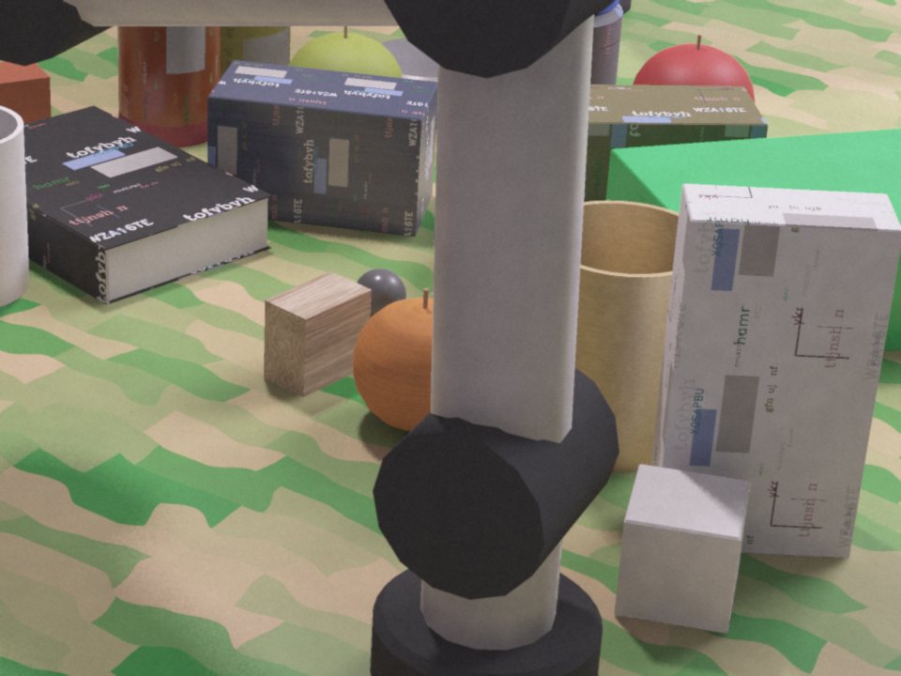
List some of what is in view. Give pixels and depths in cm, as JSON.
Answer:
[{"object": "box", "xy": [328, 144], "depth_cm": 129.7}]

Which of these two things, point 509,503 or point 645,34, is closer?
point 509,503

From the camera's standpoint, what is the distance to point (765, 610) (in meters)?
0.986

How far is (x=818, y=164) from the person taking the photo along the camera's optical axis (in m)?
1.254

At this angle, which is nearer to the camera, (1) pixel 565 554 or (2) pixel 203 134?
(1) pixel 565 554

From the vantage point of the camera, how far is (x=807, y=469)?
1005 millimetres

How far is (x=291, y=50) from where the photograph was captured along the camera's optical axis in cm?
158.7

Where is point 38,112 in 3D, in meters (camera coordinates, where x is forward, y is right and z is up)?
(1.423, -0.267, 0.147)

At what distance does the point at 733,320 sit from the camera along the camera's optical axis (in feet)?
3.181

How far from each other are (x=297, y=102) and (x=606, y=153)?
0.607 ft

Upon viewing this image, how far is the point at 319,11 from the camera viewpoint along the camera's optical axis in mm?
848

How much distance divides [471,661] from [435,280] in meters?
0.159

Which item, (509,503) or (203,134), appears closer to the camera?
(509,503)

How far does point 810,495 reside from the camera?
1012mm

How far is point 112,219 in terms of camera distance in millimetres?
1234

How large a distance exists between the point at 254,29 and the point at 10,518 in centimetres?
52.7

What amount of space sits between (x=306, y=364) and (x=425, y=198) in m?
0.242

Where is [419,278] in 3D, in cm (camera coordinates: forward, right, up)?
(126.7, -1.8, 3.4)
